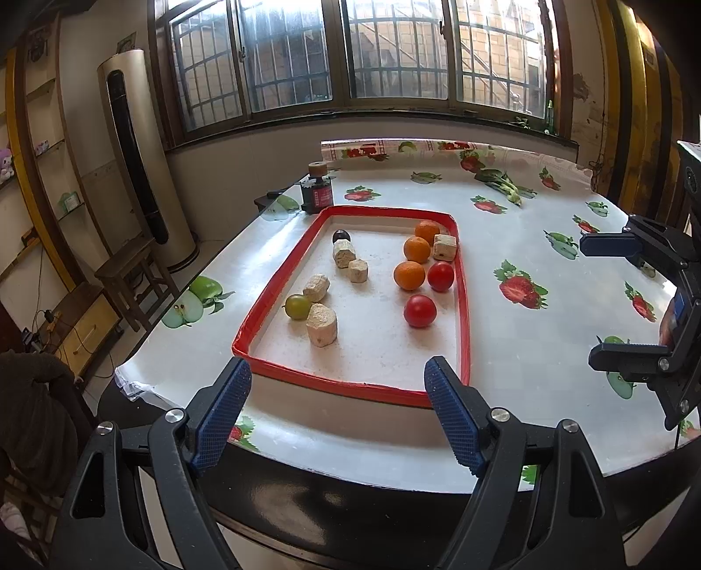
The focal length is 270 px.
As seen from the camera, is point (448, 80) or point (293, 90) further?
point (293, 90)

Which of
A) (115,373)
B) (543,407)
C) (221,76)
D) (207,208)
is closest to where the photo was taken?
(543,407)

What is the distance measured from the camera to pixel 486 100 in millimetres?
1117

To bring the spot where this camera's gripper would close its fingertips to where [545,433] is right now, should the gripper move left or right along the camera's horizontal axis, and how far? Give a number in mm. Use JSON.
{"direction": "right", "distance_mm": 69}

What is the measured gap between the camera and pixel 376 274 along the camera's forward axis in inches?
12.99

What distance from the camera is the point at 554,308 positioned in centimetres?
25.2

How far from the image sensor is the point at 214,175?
1683 millimetres

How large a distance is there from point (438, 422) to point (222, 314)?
0.257 m

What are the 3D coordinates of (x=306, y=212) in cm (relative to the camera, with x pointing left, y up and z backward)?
(5.7, 14.2, -49.5)

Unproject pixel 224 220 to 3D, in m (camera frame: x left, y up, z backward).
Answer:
(0.877, 0.524, -1.932)

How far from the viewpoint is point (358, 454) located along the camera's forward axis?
17.0 centimetres

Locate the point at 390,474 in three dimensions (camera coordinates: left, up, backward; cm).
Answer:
(-3.8, -13.2, -15.5)

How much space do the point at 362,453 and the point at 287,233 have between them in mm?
354

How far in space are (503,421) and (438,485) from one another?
125 mm

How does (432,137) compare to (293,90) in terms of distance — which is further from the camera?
(293,90)

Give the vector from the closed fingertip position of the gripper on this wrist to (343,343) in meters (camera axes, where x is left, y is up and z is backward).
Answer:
(-0.007, -0.019, -0.124)

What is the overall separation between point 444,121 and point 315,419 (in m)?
1.471

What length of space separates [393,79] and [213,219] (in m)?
1.653

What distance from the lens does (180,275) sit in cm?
177.8

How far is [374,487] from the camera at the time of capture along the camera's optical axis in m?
0.141

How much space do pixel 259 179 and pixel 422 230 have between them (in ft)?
5.142

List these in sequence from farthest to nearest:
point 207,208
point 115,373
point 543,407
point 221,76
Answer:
1. point 207,208
2. point 221,76
3. point 115,373
4. point 543,407

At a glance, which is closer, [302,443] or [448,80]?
[302,443]

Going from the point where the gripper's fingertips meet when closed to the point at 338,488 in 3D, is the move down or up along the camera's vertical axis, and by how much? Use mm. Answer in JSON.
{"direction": "down", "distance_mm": 100}

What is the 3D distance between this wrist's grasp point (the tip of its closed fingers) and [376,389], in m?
0.073

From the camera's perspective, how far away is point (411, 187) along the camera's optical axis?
0.561 m

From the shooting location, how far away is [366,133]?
1304 millimetres
